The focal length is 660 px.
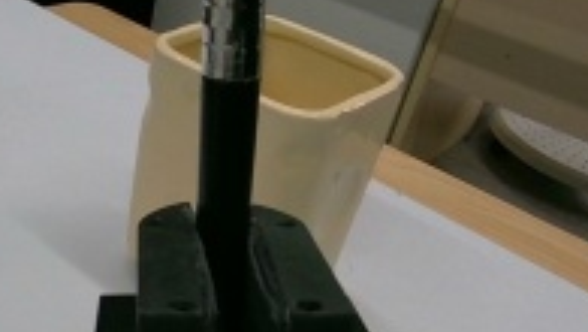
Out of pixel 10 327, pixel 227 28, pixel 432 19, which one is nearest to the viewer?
pixel 227 28

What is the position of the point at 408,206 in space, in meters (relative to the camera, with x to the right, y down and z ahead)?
(0.066, 0.025, 0.410)

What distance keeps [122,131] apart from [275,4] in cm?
125.7

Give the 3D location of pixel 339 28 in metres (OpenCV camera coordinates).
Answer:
(0.093, -0.306, 1.551)

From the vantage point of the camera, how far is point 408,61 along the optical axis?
4.909 ft

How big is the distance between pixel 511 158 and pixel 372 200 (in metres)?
1.713

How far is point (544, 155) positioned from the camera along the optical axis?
181.5 centimetres

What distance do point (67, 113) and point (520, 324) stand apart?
286mm

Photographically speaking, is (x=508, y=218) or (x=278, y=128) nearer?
(x=278, y=128)

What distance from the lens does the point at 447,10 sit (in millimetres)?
1439

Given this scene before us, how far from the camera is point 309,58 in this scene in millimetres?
300

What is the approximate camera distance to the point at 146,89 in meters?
0.467

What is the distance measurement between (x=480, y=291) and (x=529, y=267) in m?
0.046

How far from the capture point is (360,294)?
32.6 cm

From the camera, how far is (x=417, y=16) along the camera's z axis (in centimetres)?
145.6

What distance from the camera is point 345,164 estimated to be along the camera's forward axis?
25.8 centimetres

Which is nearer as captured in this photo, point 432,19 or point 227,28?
point 227,28

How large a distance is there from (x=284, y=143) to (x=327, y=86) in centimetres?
7.8

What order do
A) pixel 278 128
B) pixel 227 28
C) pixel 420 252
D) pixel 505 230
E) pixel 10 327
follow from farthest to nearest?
1. pixel 505 230
2. pixel 420 252
3. pixel 10 327
4. pixel 278 128
5. pixel 227 28

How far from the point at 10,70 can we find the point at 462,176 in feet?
5.112

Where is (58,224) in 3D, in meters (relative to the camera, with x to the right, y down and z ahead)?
(-0.116, 0.029, 0.311)

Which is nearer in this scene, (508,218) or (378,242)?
(378,242)

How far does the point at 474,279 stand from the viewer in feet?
1.184
